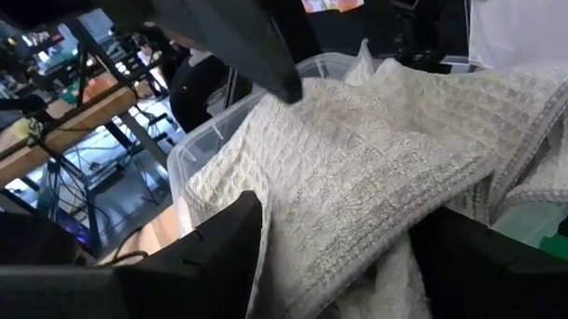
measured depth of the grey plaid towel near <374, 170>: 9.3 centimetres
Vertical end effector aim correction toward the grey plaid towel near <374, 170> (wrist cam): up
left/right shift for the grey plaid towel near <374, 170>: 1.2 centimetres to the right
